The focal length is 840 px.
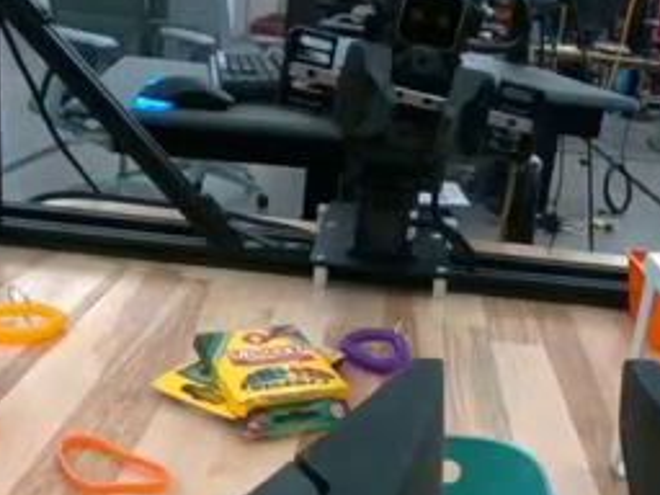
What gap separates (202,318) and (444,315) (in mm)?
198

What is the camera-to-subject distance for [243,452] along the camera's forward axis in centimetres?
48.6

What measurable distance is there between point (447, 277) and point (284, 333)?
218 mm

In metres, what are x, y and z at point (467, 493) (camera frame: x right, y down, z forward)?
(0.066, 0.118, 0.394)

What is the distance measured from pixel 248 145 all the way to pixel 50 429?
655mm

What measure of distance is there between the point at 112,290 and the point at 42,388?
17.2cm

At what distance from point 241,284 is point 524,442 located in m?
0.315

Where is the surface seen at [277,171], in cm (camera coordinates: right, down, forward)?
(-6.8, -10.3, 117.2)

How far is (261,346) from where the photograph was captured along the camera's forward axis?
0.563m

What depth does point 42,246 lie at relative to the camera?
79.4cm

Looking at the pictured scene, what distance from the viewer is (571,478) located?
48.0 centimetres

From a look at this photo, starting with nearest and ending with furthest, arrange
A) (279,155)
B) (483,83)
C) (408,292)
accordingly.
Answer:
(483,83)
(408,292)
(279,155)

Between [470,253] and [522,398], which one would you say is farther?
[470,253]

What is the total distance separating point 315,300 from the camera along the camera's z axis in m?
0.719

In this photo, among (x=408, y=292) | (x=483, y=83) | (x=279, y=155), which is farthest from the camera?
(x=279, y=155)

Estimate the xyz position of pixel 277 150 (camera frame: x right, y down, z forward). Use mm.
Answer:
(-64, -125, 1115)

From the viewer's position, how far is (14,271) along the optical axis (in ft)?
2.395

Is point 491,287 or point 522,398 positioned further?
point 491,287

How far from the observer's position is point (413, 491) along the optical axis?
78 millimetres

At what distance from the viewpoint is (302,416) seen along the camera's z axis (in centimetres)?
51.6

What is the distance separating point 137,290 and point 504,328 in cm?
30.2

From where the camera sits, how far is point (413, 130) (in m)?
0.589
